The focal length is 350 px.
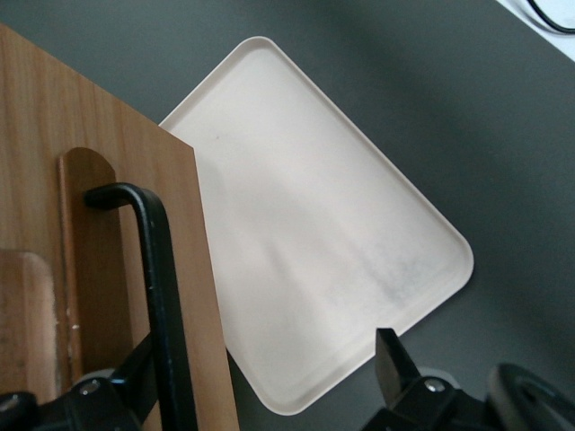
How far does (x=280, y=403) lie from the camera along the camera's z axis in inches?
14.53

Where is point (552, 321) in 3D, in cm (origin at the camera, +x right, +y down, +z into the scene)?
(23.7, 9.7, 31.2)

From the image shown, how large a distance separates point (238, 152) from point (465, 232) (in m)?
0.271

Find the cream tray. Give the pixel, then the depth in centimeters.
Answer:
[305, 233], 39.0 centimeters

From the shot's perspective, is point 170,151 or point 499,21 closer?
point 170,151

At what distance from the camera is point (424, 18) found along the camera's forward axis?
0.381 meters

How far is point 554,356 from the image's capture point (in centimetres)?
30.9

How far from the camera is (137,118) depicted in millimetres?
215

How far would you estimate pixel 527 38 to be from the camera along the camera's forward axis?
34.8cm

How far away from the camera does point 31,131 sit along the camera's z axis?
0.468 ft

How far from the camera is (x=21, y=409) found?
0.289 feet

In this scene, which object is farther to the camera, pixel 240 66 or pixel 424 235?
pixel 240 66

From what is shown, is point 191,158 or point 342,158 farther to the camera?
point 342,158

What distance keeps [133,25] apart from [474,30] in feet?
1.501

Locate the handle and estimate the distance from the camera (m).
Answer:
[163,286], 0.127 m

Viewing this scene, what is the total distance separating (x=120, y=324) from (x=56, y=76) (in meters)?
0.120

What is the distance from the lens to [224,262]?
0.414m

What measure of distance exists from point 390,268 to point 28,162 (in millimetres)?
313

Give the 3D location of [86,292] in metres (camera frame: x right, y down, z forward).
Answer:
(-0.082, 0.031, 0.137)
